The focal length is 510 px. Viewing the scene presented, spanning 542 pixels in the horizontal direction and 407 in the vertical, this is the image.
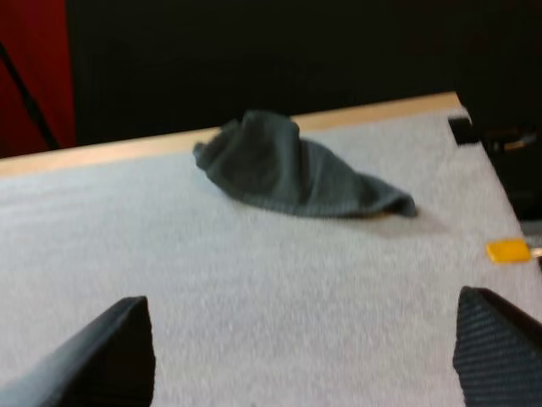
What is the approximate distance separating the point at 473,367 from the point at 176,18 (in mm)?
1110

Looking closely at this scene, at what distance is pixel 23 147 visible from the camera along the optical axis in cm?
140.4

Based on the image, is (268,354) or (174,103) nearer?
(268,354)

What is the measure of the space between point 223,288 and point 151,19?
0.794 meters

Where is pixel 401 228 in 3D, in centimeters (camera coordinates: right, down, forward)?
(12.8, 1.8, 53.1)

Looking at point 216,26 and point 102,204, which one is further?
point 216,26

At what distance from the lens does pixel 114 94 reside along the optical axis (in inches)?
49.33

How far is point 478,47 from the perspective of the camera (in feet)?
3.341

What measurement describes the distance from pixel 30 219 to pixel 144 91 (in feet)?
1.962

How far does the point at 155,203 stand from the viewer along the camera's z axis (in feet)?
2.189

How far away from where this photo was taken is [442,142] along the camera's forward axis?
63.4 centimetres

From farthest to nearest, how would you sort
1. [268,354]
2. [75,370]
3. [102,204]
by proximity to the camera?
[102,204] > [268,354] > [75,370]

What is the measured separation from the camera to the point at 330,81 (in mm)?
1118

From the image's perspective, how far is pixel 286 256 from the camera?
21.04 inches

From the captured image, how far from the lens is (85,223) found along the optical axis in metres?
0.667

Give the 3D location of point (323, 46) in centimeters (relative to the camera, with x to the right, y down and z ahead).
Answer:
(9.7, -34.2, 107.2)

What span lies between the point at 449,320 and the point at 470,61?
2.499ft

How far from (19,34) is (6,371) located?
0.969 metres

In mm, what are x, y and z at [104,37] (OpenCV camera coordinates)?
(-385, -388, 1161)

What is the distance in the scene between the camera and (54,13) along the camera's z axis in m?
1.152

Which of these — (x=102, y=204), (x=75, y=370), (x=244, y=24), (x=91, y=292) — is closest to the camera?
(x=75, y=370)

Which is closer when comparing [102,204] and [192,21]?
[102,204]

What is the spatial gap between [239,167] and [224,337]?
230mm
